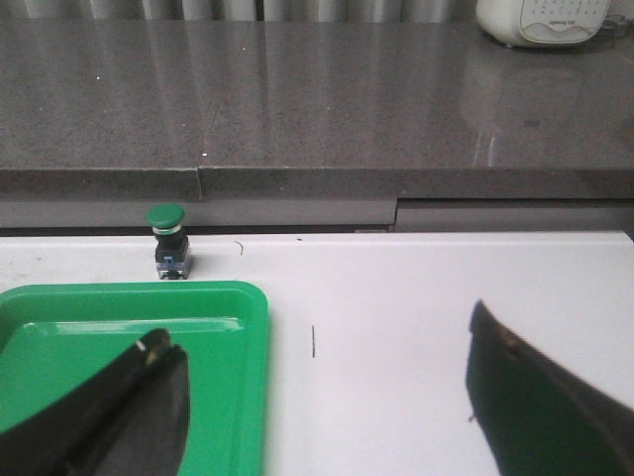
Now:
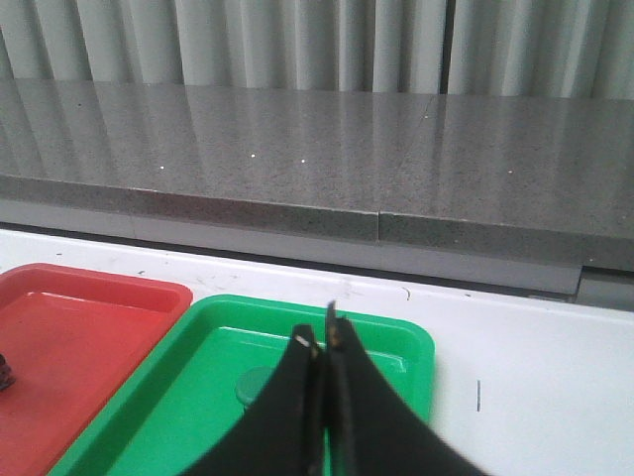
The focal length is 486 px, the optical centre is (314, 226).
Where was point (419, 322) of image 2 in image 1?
[253, 279]
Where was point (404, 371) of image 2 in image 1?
[239, 331]
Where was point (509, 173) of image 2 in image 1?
[328, 109]
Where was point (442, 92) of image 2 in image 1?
[259, 19]
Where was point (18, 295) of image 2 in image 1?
out of view
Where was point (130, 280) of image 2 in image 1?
out of view
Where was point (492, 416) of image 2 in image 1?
[326, 360]
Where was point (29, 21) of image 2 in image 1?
out of view
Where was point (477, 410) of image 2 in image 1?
[313, 356]
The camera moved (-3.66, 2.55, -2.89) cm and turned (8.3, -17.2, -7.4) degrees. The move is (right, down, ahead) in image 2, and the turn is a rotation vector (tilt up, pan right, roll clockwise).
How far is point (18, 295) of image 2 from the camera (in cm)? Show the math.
Match in image 1: out of view, so can't triangulate
Estimated depth: about 60.5 cm
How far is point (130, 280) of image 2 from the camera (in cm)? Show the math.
Match in image 1: out of view, so can't triangulate
Estimated depth: about 57.5 cm
